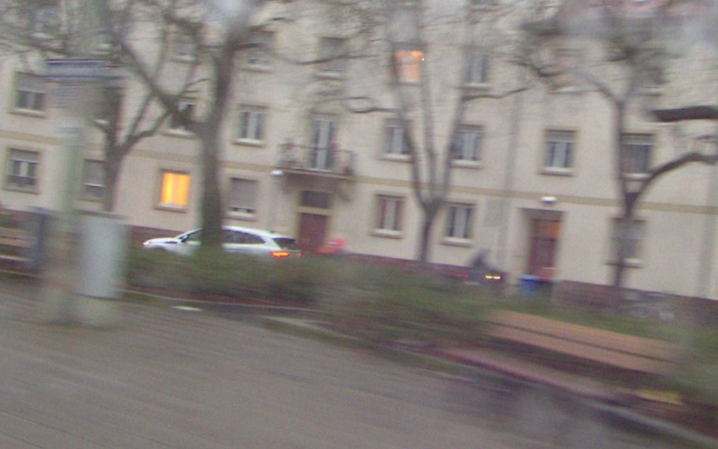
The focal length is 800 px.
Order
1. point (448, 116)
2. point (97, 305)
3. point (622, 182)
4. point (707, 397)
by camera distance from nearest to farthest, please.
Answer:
point (707, 397)
point (97, 305)
point (622, 182)
point (448, 116)

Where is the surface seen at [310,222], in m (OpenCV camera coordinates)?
(-1.96, -0.05, 33.88)

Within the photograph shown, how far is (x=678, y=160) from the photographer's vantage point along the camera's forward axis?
27213mm

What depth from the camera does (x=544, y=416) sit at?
6853 mm

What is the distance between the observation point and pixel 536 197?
30.1m

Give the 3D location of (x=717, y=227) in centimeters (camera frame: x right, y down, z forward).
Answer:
(1228, 8, 2605)

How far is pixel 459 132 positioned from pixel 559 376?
20711 mm

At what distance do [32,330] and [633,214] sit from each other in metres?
19.2

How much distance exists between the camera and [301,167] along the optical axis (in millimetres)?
33881

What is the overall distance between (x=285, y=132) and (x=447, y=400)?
90.5ft

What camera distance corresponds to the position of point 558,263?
2994 centimetres

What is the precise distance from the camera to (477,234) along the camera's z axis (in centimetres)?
3102

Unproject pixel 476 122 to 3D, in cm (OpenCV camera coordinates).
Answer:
(469, -385, 3134)

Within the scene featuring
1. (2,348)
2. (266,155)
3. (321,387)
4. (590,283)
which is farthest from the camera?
(266,155)

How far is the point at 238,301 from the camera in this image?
42.9 feet

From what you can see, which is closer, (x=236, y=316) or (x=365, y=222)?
(x=236, y=316)

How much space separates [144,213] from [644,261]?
2052cm

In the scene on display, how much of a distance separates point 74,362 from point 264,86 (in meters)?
27.6

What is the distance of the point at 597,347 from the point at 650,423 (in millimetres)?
751

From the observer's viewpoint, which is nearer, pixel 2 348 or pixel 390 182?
pixel 2 348

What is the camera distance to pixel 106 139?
31.6m

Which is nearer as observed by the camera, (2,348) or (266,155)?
(2,348)

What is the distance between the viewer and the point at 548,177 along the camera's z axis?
2987 cm
